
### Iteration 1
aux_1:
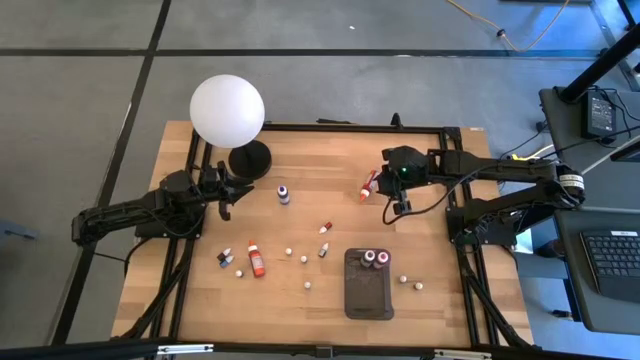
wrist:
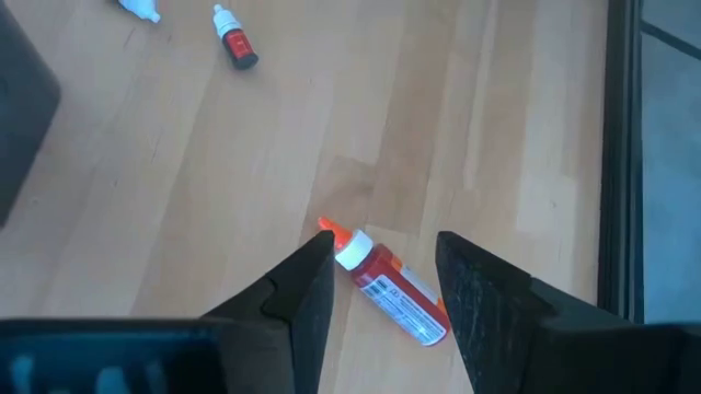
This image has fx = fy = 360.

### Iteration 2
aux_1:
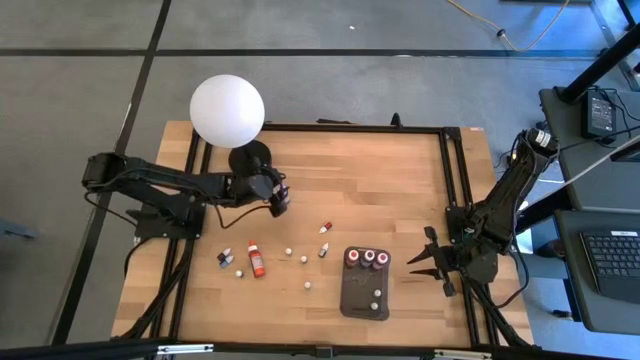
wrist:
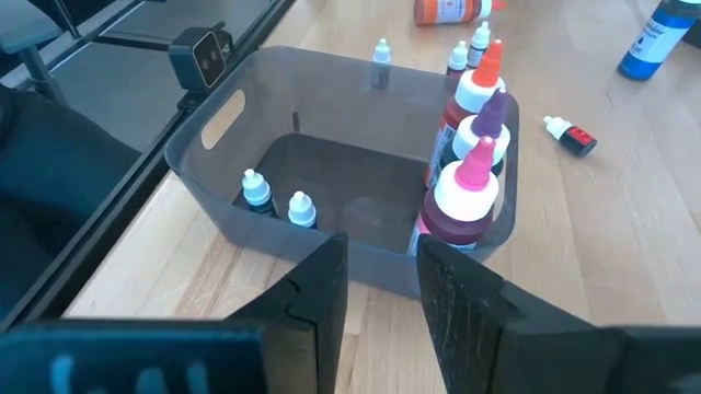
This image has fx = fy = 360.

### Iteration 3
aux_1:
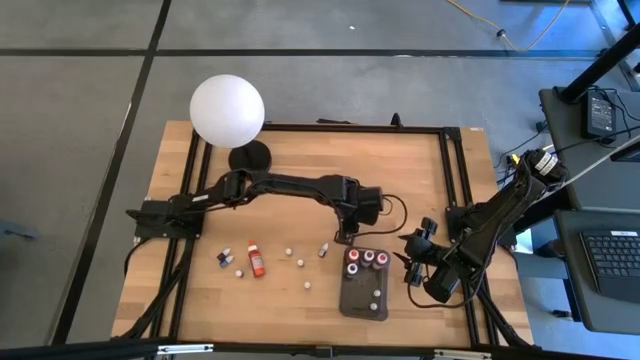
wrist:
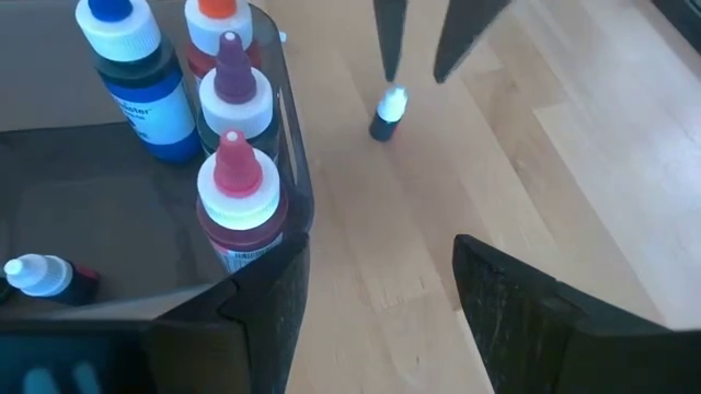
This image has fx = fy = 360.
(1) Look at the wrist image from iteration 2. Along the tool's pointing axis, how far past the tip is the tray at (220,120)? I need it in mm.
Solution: 173 millimeters
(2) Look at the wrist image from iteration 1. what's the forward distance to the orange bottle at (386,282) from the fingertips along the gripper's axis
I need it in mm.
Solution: 112 millimeters
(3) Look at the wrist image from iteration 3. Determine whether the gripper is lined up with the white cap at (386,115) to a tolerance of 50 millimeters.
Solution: Yep
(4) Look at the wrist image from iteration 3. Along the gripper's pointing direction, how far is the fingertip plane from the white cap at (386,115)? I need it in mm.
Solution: 149 millimeters
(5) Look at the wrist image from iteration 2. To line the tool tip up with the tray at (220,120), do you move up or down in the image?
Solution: Up
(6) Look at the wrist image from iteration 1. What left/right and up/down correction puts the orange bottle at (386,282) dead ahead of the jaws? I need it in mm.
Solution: 13 millimeters right, 84 millimeters down
